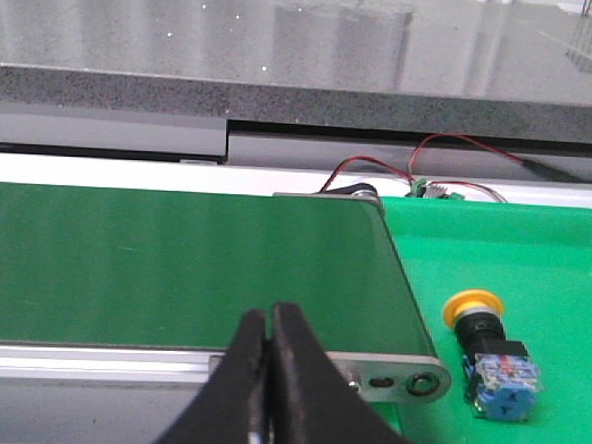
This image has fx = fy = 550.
Lining my fingers up with the green tray at <558, 262> takes a sideways move of 23cm to the right.
The green tray at <558, 262> has a depth from the camera of 45cm.
